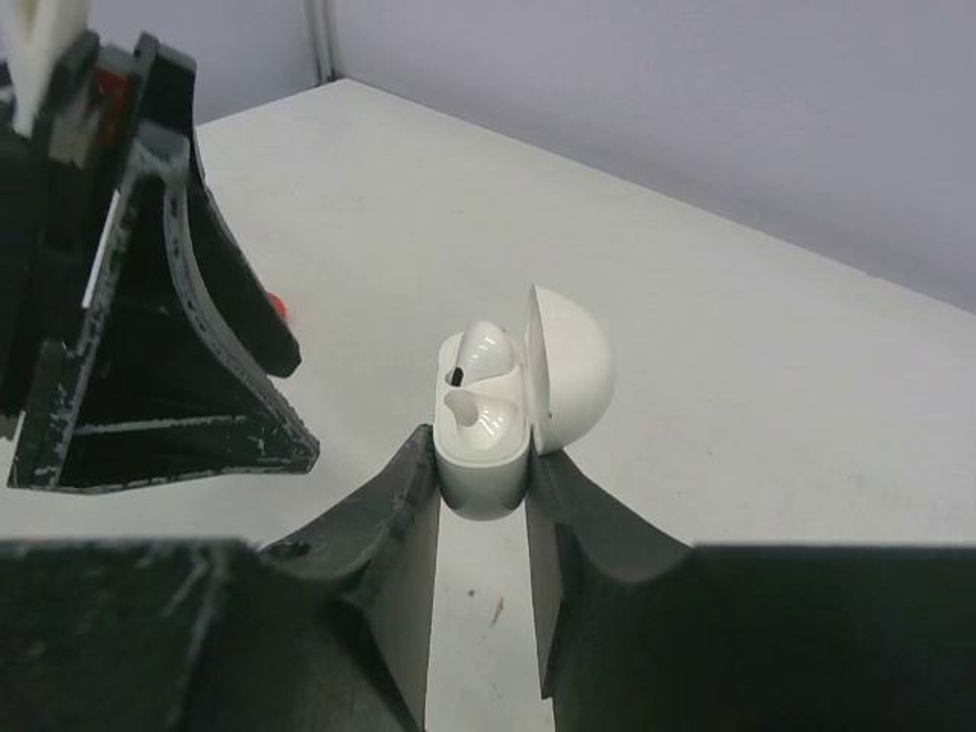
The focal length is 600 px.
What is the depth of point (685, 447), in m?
0.381
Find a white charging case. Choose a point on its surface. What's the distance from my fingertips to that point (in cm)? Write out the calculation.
Where the fingertips would meet: pixel (484, 440), depth ≈ 14.9 cm
White charging case: pixel (551, 400), depth ≈ 11.1 cm
Ahead = object depth - fingertip depth = 11.1 - 14.9 = -3.8 cm
Right of the fingertips ≈ 1.3 cm
Down from the fingertips ≈ -1.2 cm
Distance = √(ahead² + right² + down²) = √((-3.8)² + 1.3² + (-1.2)²) = 4.2 cm
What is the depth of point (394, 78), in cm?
79.8
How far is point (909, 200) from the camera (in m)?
0.513
